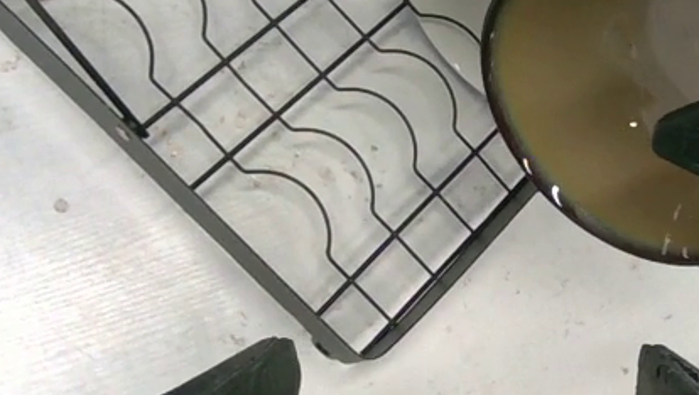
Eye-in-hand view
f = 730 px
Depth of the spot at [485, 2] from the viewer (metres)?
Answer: roughly 0.41 m
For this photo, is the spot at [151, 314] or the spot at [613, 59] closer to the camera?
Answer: the spot at [613, 59]
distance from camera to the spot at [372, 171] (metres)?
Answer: roughly 0.44 m
